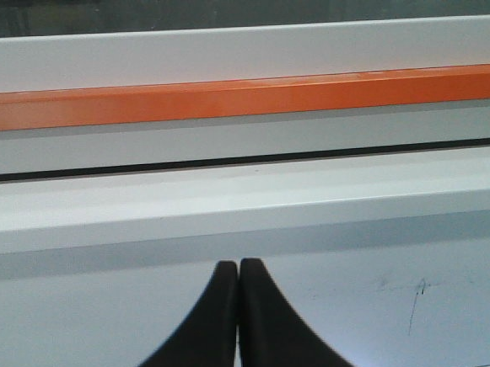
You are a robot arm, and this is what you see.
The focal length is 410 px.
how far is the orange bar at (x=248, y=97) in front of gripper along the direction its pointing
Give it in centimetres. 20.1 centimetres.
